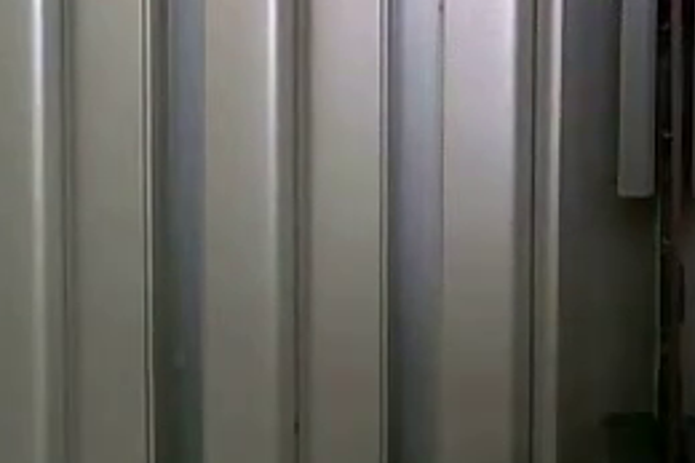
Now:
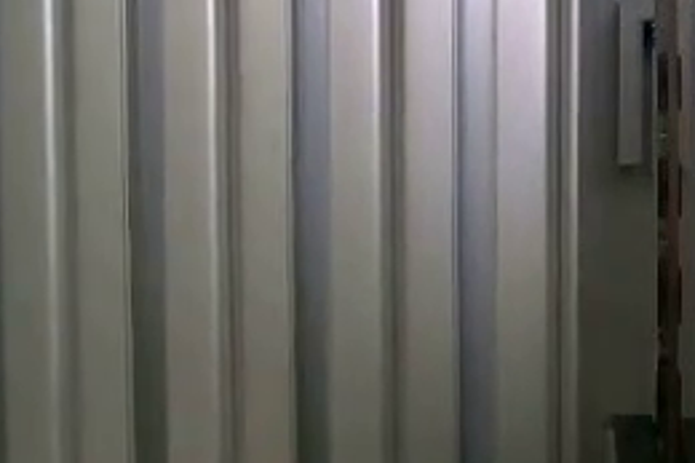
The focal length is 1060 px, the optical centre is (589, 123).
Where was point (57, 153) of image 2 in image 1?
out of view
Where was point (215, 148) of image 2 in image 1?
[37, 158]
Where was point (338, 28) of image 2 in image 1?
out of view
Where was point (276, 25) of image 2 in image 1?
out of view
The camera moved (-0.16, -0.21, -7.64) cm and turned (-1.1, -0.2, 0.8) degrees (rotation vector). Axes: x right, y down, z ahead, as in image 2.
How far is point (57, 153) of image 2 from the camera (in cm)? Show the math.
Same point in image 1: out of view, so can't triangulate
Estimated depth ≈ 25.1 cm
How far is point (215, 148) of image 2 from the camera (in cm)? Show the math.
Same point in image 1: (37, 158)
Lens distortion: small
Corrected for the turn = (37, 158) rotated by (1.1, 0.2, -0.8) degrees = (42, 145)
Disparity in x = 42 - 215 = -173 px
Pixels from centre = 42 - 589 = -547 px
Depth = (focal length · move right - pixels from centre · move ahead) / disparity = (1060 · (-0.16) - (-547) · (-7.64)) / (-173) = (-169.6 - 4179.08) / (-173) = -4348.68 / (-173) = 25.1 cm
